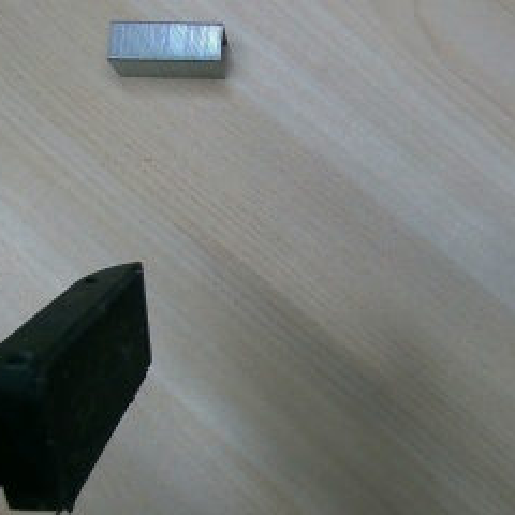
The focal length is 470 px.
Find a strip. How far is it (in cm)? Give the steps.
Pixel: (168, 50)
Opposite edges: (108, 50), (224, 50)
Apparent size = 224 - 108 = 116 px
Physical size: about 3.4 cm
Depth = focal length * physical size / apparent size = 470 * 3.4 / 116 = 13.8 cm
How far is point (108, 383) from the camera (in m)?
0.08
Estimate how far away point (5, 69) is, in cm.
14.8
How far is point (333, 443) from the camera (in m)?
0.13
